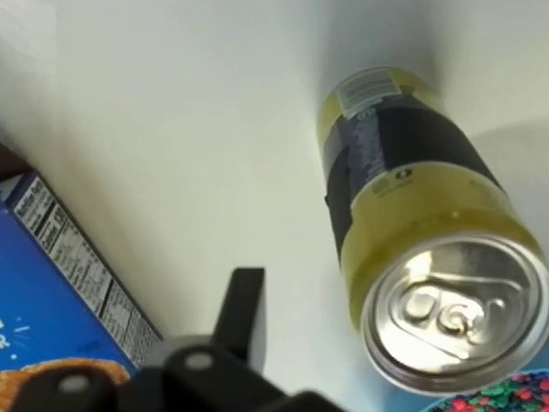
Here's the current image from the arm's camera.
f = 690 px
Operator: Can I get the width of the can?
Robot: 5.1 cm.
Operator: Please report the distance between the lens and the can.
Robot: 18.5 cm.
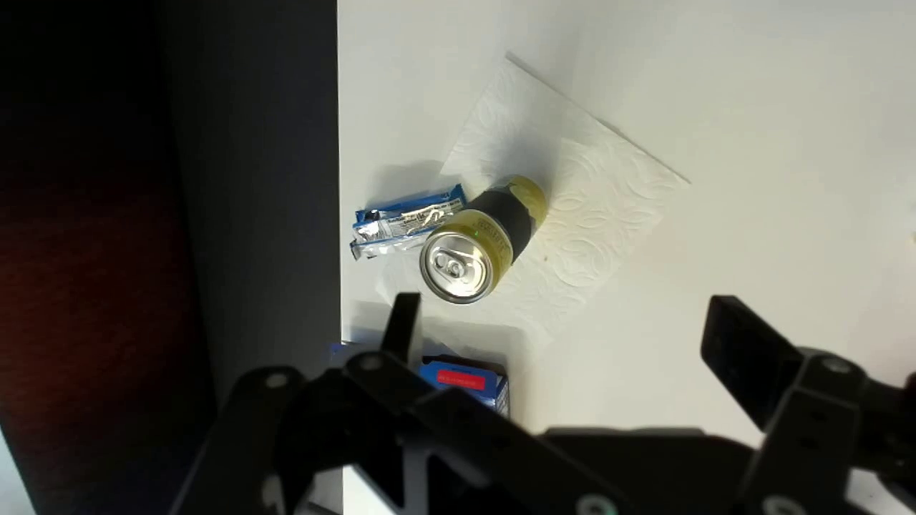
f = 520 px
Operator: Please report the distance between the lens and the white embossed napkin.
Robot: 44.1 cm.
